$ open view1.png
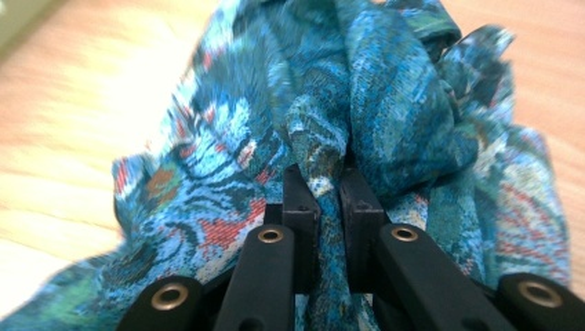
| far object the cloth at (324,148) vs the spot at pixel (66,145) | The spot at pixel (66,145). |
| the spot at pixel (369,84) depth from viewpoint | 87 mm. |
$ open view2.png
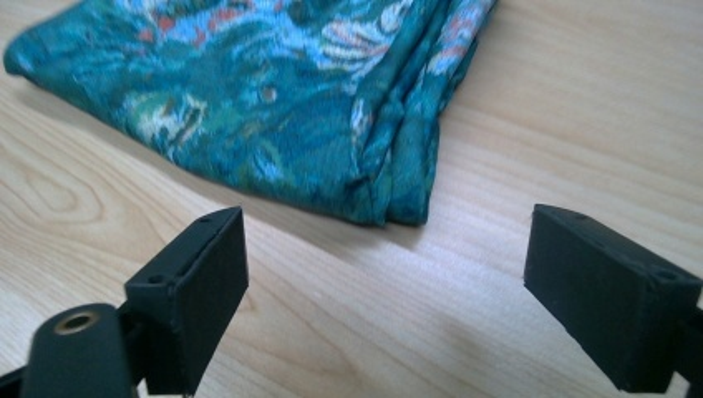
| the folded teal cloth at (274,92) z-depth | 167 mm. |
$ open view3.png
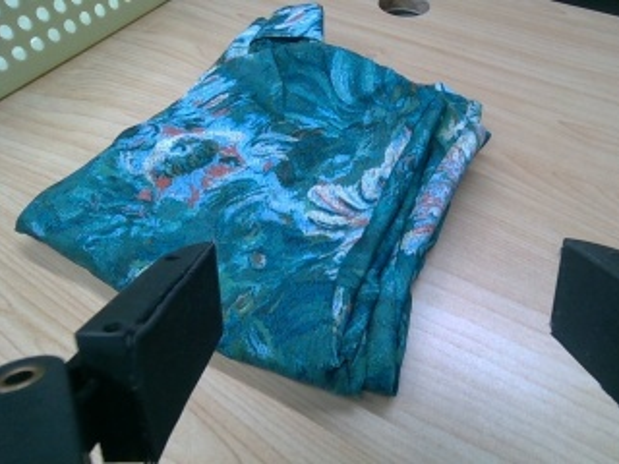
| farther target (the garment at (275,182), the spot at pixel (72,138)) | The spot at pixel (72,138). |
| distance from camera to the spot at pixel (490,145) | 276 mm. |
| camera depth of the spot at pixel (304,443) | 175 mm. |
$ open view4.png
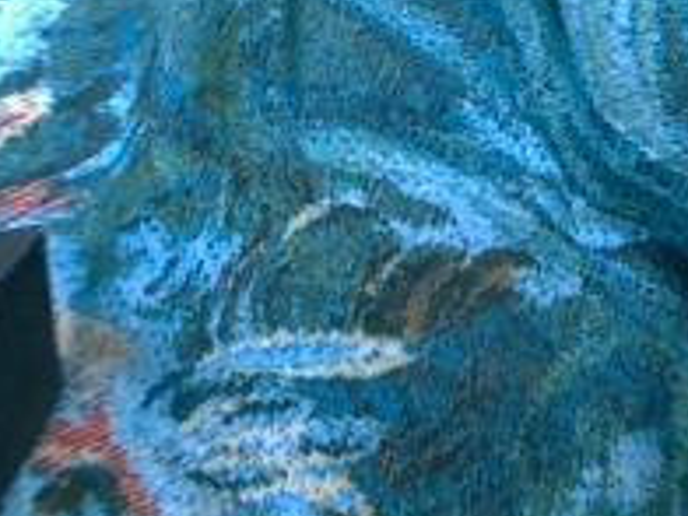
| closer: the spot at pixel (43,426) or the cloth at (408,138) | The spot at pixel (43,426). |
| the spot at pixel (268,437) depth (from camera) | 82 mm. |
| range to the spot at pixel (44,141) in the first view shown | 147 mm. |
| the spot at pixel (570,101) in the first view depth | 141 mm. |
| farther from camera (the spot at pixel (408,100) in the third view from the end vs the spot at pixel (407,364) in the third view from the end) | The spot at pixel (408,100) in the third view from the end. |
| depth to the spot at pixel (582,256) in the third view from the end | 73 mm. |
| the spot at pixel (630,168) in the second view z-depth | 155 mm. |
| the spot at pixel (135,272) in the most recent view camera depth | 86 mm. |
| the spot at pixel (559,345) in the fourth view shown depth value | 90 mm. |
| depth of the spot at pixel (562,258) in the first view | 88 mm. |
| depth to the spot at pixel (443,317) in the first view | 46 mm. |
